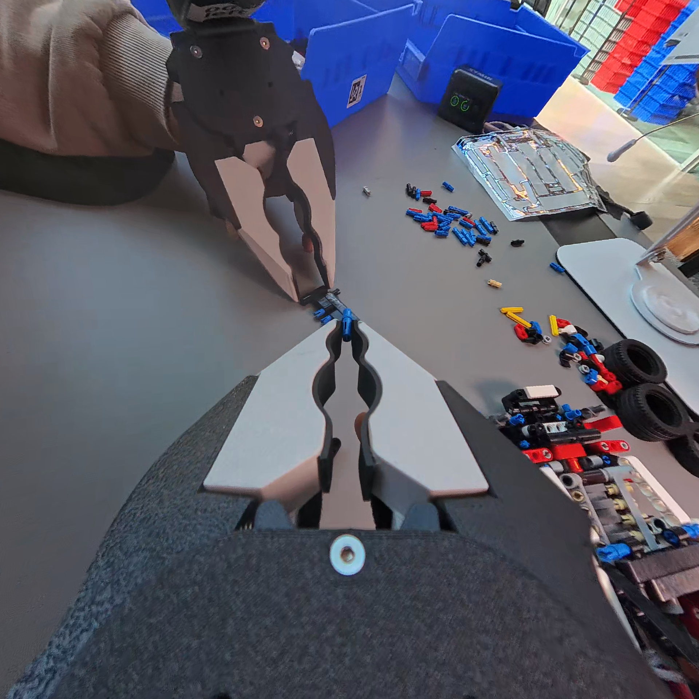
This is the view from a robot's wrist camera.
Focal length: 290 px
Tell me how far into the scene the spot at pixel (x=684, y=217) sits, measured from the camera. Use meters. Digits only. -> 0.302
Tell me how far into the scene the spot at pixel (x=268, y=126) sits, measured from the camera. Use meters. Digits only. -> 0.186
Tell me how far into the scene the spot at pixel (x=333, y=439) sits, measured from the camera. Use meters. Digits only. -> 0.182
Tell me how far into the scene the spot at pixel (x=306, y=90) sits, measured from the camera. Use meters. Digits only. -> 0.191
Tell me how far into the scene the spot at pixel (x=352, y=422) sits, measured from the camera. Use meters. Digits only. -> 0.196
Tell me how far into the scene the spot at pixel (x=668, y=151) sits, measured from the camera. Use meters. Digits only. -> 2.916
